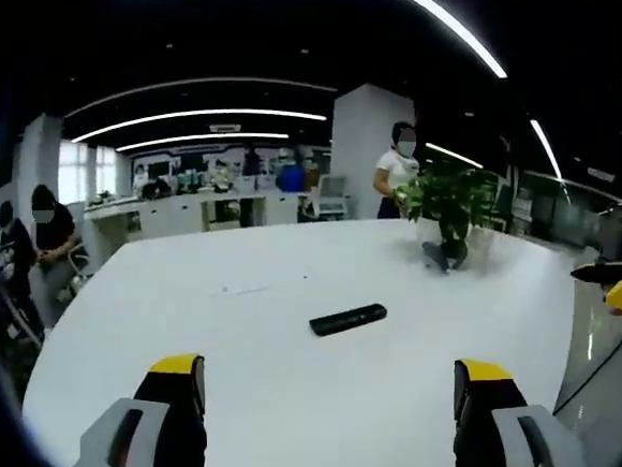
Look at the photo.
Operator: Tell me the distance from the viewpoint to the white table at (245, 400). Measure in m.
Robot: 0.22
Operator: Tell me the distance between the camera and the surface at (320, 145). Measure in m.
Robot: 4.72
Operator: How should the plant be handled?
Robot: Hold it by its base and avoid squeezing or pulling the leaves.
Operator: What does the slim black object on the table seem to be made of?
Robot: Probably plastic
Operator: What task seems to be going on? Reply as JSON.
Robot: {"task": "possibly picking up the black object from the white table with the grippers"}
Operator: Find the distance between the black remote control at (347, 319) and the camera. Measure in m.
Robot: 0.38
